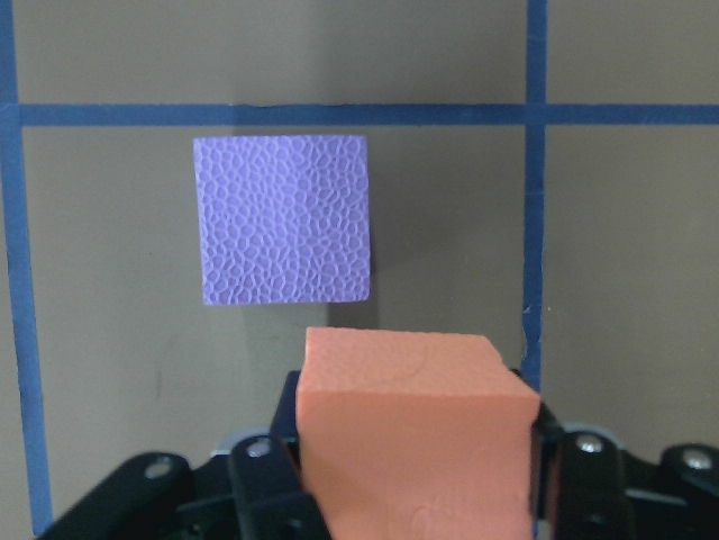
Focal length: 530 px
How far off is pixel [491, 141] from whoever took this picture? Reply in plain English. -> 9.7 inches from the camera.
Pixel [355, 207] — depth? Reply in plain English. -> Roughly 7.0 inches.
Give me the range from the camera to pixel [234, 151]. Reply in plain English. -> Around 6.8 inches.
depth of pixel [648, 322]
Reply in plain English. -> Depth: 10.3 inches.
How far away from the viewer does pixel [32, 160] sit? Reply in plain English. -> Looks like 9.1 inches.
